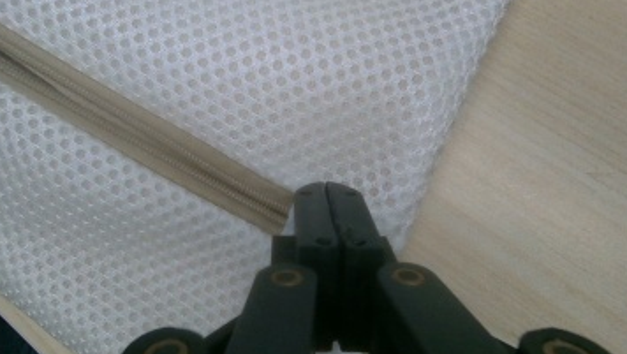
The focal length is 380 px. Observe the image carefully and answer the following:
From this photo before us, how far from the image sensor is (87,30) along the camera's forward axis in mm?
120

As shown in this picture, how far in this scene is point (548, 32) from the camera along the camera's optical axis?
4.53 inches

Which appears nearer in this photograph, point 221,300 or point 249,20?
point 221,300

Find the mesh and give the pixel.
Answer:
(226, 76)

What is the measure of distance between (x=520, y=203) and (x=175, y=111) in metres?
0.10

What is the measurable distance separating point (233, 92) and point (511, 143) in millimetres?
82

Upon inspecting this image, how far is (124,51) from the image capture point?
11.8 cm

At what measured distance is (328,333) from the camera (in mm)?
72

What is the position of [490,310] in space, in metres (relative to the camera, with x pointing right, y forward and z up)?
(0.049, 0.107, -0.037)

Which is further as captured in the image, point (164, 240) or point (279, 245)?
point (164, 240)

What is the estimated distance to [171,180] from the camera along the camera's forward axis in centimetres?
11.2

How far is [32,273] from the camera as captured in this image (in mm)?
114

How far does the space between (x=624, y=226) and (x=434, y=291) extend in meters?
0.08

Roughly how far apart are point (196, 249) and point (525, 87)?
10.7cm

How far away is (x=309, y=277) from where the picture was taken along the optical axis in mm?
64

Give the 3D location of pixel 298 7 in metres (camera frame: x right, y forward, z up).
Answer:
(-0.005, 0.121, 0.053)

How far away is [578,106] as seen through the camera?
0.367 feet

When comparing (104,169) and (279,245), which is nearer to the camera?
(279,245)
